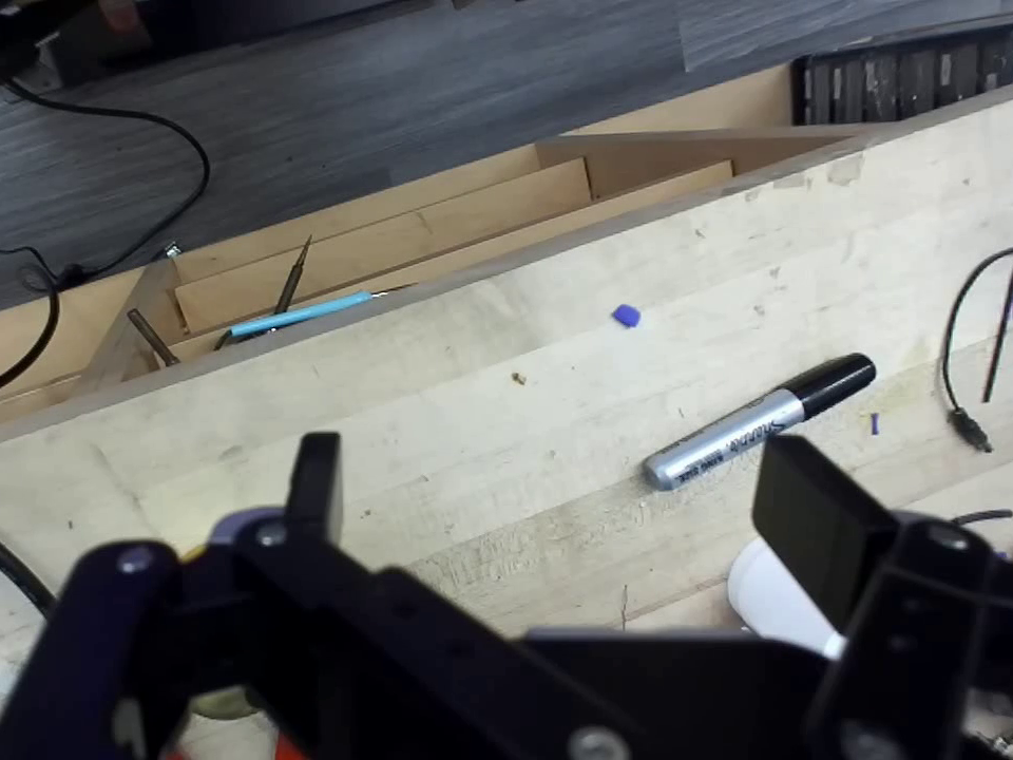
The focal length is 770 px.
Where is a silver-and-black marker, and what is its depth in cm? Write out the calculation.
Pixel: (821, 386)
Endpoints: (647, 479), (871, 361)
Apparent size = sqrt((871 - 647)**2 + (479 - 361)**2) = 253 px
Actual size ~ 14.2 cm
Depth = focal length * actual size / apparent size = 770 * 14.2 / 253 = 43.2 cm
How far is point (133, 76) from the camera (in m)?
1.115
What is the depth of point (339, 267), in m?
1.000
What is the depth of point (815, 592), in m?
0.137
